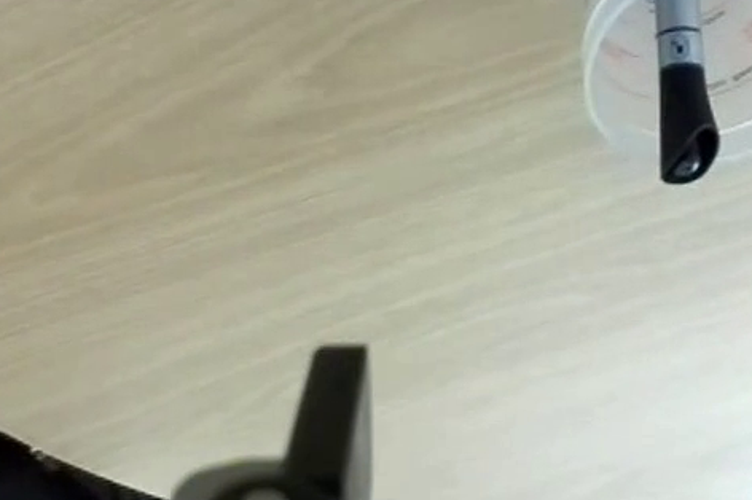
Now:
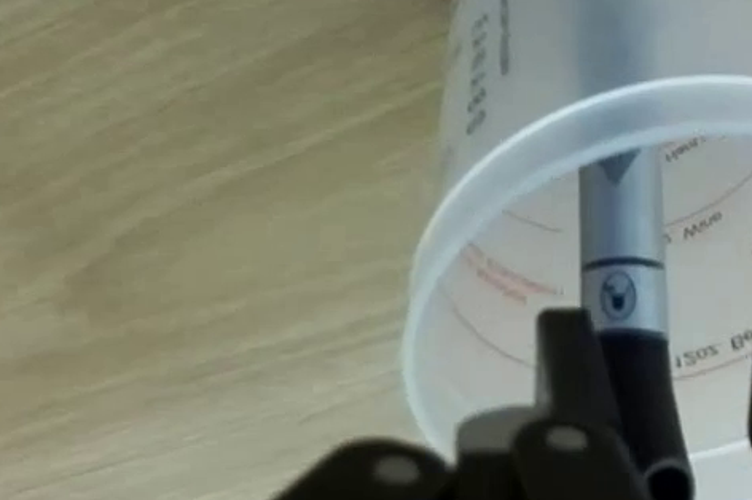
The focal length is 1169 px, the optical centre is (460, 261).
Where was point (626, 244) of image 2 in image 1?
[683, 20]
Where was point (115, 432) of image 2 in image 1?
[325, 171]
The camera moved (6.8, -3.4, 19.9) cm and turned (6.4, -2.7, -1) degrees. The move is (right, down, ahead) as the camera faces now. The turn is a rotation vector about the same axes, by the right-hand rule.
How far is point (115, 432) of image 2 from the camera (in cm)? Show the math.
In image 1: (325, 171)
Lens distortion: small
With the camera's turn undone = (325, 171) rotated by (-6.4, 2.7, 1) degrees = (381, 300)
Shift in x = 381 - 115 = 266 px
Pixels from centre = 381 - 460 = -79 px
Depth = (focal length * move right - pixels from centre * move ahead) / shift = (1169 * 6.8 - (-79) * 19.9) / 266 = (7949.2 - (-1572.1)) / 266 = 9521.3 / 266 = 35.8 cm
